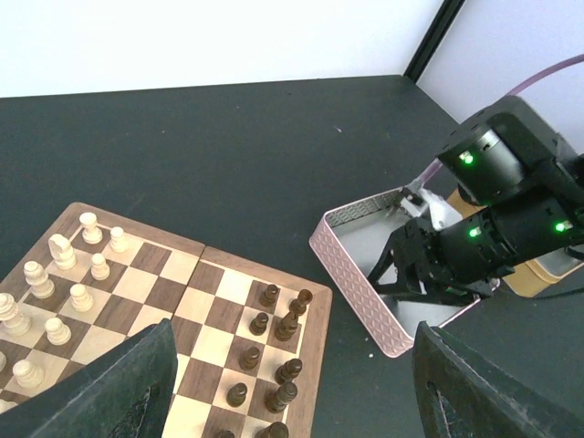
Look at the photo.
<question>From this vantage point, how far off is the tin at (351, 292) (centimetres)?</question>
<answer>40.0 cm</answer>
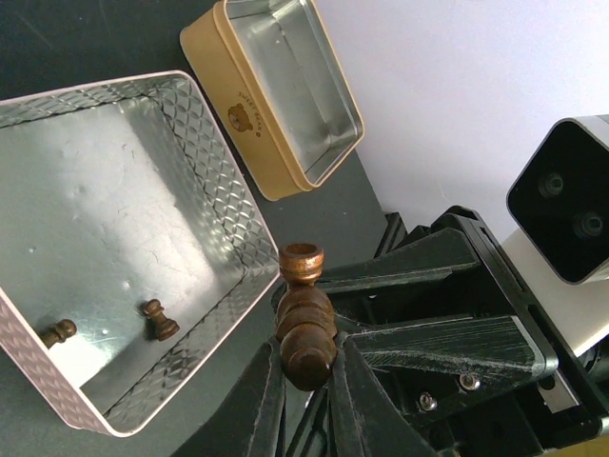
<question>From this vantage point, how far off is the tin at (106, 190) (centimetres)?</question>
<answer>24.8 cm</answer>
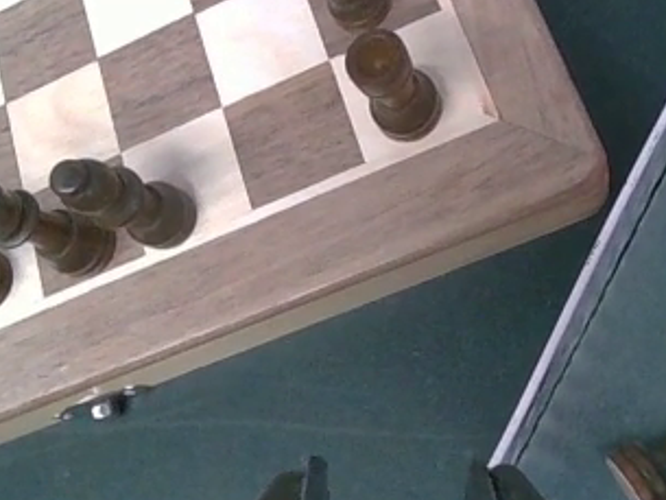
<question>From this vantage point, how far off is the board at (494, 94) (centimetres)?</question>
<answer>19.9 cm</answer>
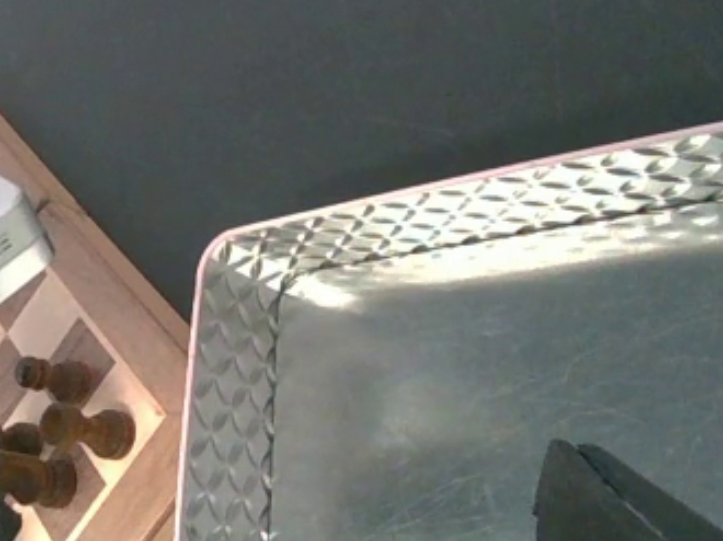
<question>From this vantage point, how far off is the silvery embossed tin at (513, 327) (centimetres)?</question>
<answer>26.2 cm</answer>
